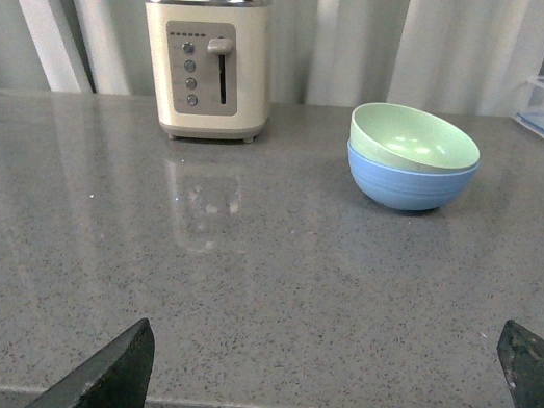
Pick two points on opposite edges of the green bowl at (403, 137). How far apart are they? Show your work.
Physical size ≈ 13.2 cm
Edge pixels: (351, 125), (478, 156)
Size in the image = √((478 − 351)² + (156 − 125)²) = 131 px
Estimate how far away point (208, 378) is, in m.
0.243
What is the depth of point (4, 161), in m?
0.505
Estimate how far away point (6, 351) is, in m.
0.252
